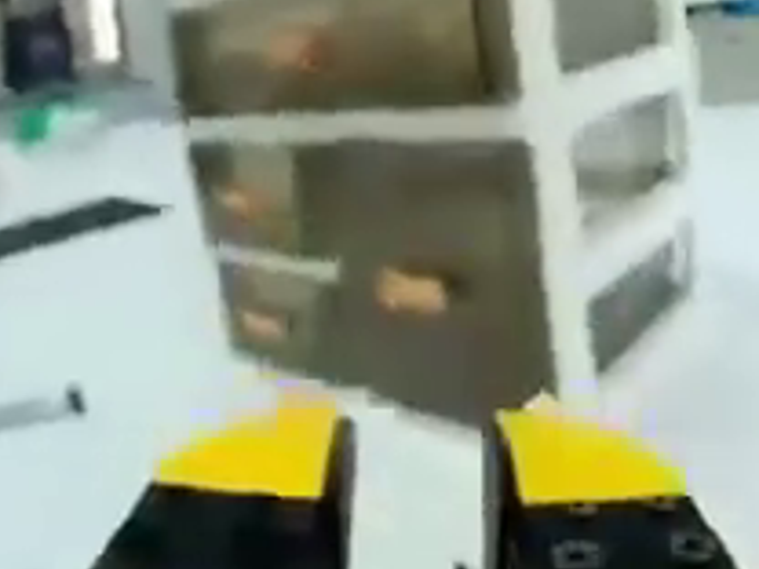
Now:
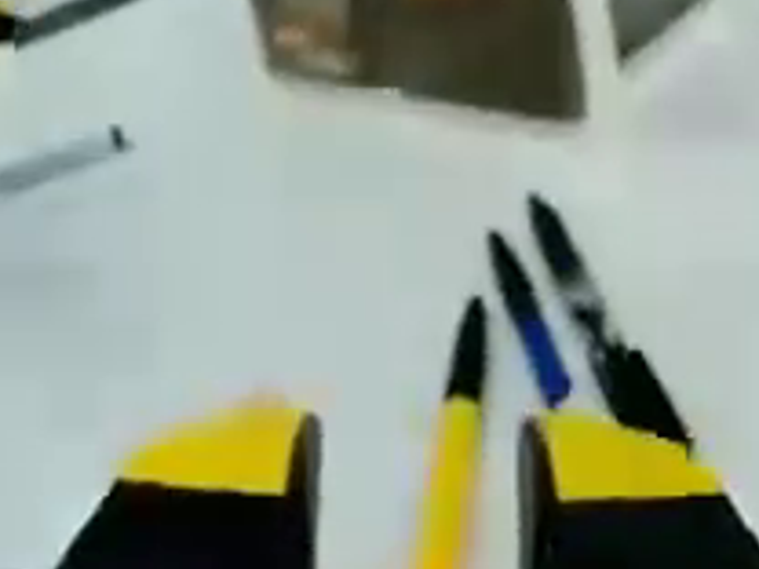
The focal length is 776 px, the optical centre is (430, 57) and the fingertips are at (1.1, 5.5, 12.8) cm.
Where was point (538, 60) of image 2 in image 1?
[514, 379]
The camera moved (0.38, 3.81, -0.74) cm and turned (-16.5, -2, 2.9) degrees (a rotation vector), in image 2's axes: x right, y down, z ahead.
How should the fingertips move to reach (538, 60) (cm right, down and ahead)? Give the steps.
In image 1: (514, 379)
Lens distortion: too large to triangulate
Estimated depth ≈ 31.7 cm
Right of the camera = (x - centre x) · depth / focal length = (538 - 430) · 31.7 / 776 = 4.4 cm
Down from the camera = (y - centre y) · depth / focal length = (60 - 57) · 31.7 / 776 = 0.1 cm
From the fingertips = (right, down, depth) - fingertips = (4.4, 0.1, 31.7) - (1.1, 5.5, 12.8) = (3.3, -5.4, 18.9) cm
Between the fingers? no
